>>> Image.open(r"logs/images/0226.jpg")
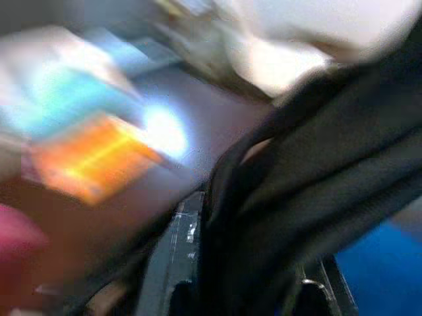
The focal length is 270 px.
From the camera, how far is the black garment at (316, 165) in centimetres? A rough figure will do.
Somewhere near 7 centimeters.
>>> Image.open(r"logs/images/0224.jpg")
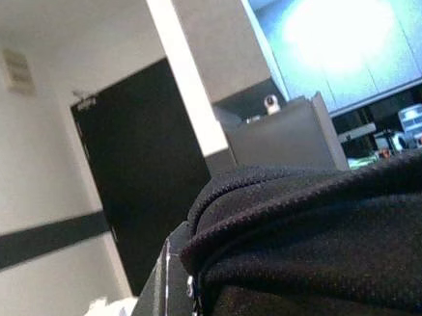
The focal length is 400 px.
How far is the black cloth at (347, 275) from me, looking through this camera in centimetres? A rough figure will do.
6 centimeters or so.
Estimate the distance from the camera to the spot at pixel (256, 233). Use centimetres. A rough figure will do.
Approximately 7 centimeters.
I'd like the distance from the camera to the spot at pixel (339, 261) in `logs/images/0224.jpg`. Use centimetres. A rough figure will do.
Depth: 6 centimeters.
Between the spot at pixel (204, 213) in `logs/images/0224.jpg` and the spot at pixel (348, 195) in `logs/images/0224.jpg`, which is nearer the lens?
The spot at pixel (348, 195) in `logs/images/0224.jpg` sits closer.
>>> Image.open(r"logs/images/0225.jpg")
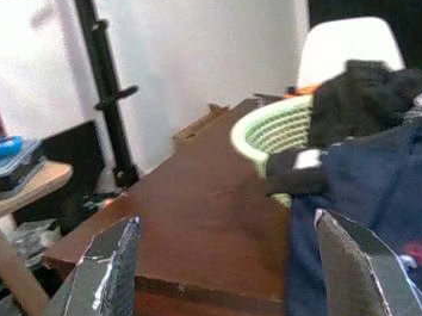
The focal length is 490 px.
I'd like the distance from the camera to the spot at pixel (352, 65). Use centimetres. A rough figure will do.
Roughly 67 centimeters.
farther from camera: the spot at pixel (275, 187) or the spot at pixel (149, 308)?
The spot at pixel (149, 308), it's more distant.
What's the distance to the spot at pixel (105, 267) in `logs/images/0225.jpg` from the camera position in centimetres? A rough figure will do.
Approximately 9 centimeters.
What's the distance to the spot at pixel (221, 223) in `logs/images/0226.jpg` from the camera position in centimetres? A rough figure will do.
8 centimeters, roughly.
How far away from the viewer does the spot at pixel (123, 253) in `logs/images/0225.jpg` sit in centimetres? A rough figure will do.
About 9 centimeters.
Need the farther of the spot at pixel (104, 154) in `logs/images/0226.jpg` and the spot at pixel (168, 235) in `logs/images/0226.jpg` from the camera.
The spot at pixel (104, 154) in `logs/images/0226.jpg` is more distant.
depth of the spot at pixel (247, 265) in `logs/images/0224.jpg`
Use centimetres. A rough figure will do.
Estimated at 7 centimeters.
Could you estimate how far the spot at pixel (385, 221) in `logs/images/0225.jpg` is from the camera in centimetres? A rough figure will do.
Approximately 41 centimeters.
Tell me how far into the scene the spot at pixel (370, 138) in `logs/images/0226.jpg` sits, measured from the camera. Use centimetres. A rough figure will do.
Roughly 6 centimeters from the viewpoint.
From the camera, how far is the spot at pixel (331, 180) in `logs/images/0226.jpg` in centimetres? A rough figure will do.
Its depth is about 6 centimeters.
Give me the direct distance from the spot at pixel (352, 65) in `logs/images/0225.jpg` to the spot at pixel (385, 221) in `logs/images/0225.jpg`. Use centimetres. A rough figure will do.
Roughly 32 centimeters.
